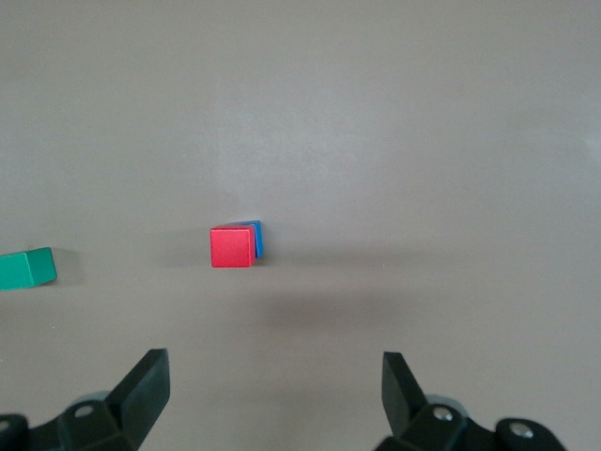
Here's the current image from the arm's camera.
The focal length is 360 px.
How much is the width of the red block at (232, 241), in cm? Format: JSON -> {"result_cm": 5.4}
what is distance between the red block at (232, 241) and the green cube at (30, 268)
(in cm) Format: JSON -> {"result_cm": 30.2}
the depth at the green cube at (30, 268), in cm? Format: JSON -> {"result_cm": 50.2}
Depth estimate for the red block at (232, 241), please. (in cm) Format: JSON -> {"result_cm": 44.4}
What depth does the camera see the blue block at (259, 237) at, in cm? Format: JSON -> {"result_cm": 52.3}
